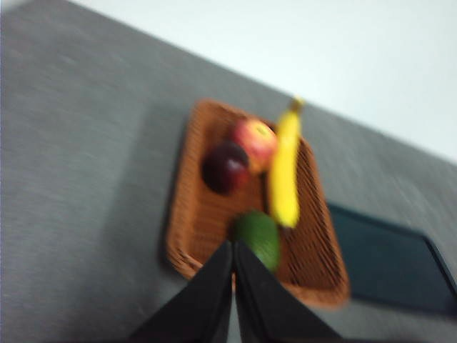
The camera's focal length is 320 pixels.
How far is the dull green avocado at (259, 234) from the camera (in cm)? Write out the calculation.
Physical span ≈ 5.8 cm
Edges: (238, 218), (279, 251)
Span in pixels = sqrt((279 - 238)^2 + (251 - 218)^2) = 53 px
Distance = focal length * physical span / span in pixels = 320 * 5.8 / 53 = 35.0 cm
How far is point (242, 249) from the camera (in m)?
0.112
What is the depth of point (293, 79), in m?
0.771
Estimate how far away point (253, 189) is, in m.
0.464
